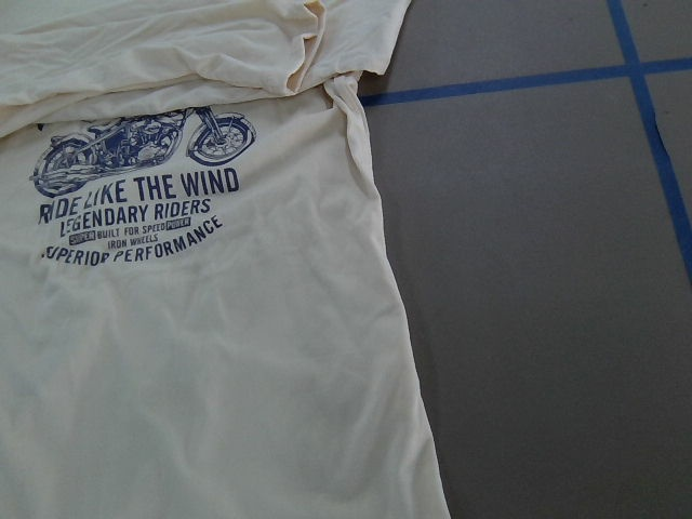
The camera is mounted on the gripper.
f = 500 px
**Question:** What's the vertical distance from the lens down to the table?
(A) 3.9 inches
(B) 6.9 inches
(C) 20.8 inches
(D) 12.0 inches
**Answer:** (D) 12.0 inches

